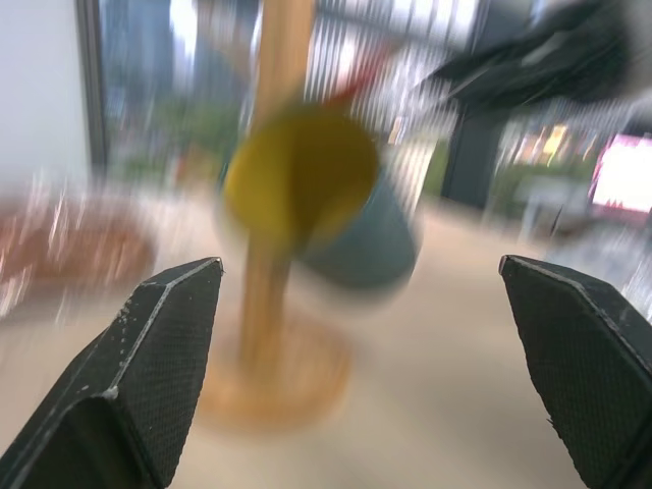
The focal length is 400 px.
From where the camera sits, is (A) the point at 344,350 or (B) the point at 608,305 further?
(A) the point at 344,350

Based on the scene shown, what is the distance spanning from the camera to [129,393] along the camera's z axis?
2.26 inches

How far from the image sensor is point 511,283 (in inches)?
3.79

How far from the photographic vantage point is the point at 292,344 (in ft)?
0.94

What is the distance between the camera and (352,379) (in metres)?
0.28

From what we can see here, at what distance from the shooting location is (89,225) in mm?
295

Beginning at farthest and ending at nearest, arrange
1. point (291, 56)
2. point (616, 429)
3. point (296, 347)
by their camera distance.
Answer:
1. point (296, 347)
2. point (291, 56)
3. point (616, 429)

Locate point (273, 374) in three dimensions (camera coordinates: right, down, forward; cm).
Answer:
(-3.3, 8.1, 25.4)

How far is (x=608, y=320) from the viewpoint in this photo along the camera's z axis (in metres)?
0.06

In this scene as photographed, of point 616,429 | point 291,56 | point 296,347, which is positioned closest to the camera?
point 616,429

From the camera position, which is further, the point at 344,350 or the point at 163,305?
the point at 344,350

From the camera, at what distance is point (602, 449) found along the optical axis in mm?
62

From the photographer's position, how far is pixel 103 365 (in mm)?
58

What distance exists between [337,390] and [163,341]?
8.29 inches

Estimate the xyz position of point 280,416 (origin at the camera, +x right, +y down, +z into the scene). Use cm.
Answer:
(-2.6, 9.9, 23.4)

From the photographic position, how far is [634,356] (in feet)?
0.19

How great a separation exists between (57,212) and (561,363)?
32.7 cm

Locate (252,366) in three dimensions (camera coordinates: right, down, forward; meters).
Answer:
(-0.047, 0.078, 0.259)

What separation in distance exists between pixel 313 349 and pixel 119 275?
0.15 m

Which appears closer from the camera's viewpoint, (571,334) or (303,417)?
(571,334)

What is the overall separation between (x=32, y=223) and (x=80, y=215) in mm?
32

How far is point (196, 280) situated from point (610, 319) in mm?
77

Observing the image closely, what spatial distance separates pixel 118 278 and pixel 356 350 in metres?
0.19
